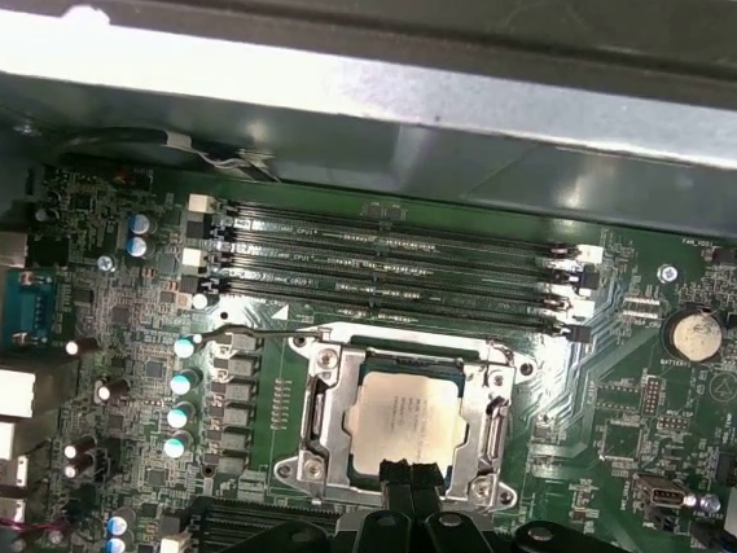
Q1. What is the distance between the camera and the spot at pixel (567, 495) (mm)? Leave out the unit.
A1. 216

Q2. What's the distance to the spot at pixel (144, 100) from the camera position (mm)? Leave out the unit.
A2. 131

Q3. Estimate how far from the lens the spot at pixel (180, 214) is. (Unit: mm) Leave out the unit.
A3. 213

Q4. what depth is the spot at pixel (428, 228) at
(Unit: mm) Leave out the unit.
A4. 210

